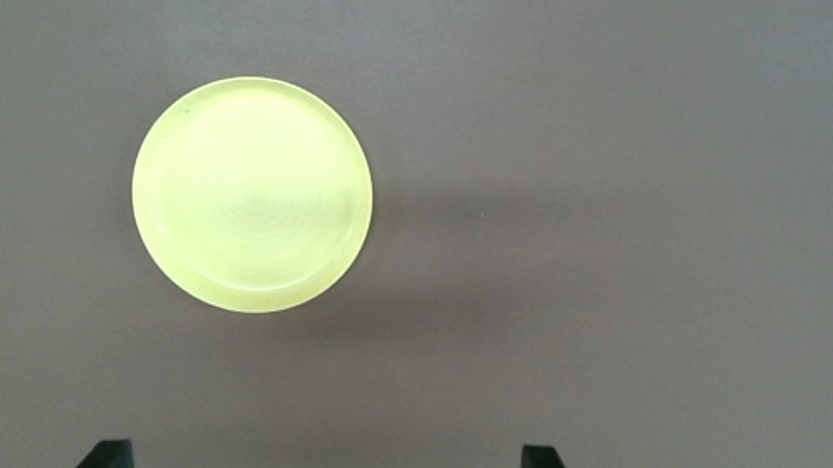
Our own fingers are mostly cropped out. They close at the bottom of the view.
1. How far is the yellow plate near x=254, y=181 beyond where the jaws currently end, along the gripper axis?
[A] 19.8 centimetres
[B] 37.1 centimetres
[B]
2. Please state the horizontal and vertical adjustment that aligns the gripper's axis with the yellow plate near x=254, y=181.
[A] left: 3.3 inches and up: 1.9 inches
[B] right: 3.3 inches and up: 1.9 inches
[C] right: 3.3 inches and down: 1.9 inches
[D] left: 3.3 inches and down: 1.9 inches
[A]
